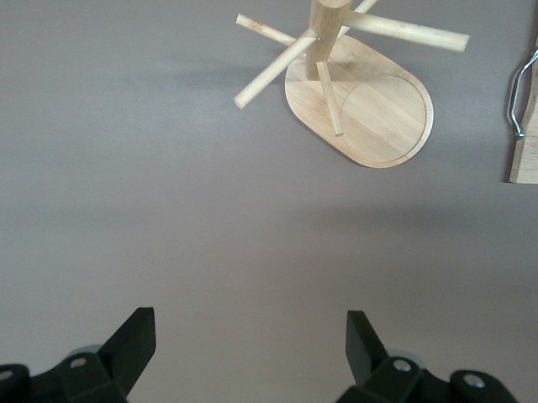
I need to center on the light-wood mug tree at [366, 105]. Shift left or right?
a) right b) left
a
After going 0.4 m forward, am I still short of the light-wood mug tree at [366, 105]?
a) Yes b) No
b
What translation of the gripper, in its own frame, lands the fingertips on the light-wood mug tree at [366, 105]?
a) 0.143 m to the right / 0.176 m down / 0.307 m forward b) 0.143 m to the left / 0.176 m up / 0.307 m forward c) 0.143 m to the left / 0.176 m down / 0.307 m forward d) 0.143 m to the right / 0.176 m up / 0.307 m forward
d
